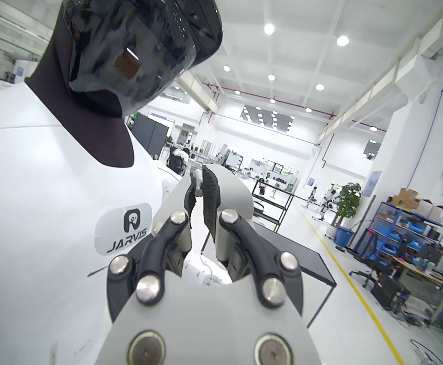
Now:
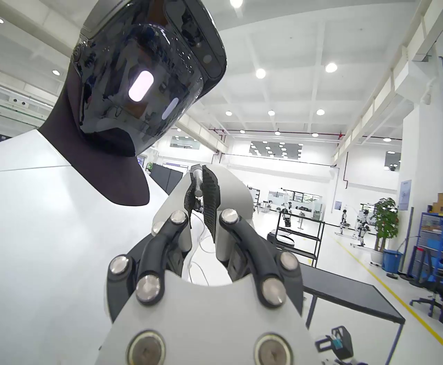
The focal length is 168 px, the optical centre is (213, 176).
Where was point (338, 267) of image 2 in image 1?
[297, 233]
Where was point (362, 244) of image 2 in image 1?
[321, 218]
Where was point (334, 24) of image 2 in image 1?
out of view
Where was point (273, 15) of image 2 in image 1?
out of view
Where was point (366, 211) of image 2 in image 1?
[333, 190]
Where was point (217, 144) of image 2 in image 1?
[209, 102]
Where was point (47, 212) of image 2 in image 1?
[43, 168]
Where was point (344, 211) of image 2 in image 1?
[315, 187]
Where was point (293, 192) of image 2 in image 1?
[274, 163]
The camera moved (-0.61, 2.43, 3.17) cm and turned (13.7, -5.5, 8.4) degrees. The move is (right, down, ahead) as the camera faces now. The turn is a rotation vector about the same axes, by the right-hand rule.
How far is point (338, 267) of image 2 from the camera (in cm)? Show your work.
In image 1: (297, 233)
Lens distortion: too large to triangulate
Estimated depth: about 343.9 cm
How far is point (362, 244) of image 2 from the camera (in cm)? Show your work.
In image 1: (321, 218)
Lens distortion: too large to triangulate
Estimated depth: about 498.9 cm
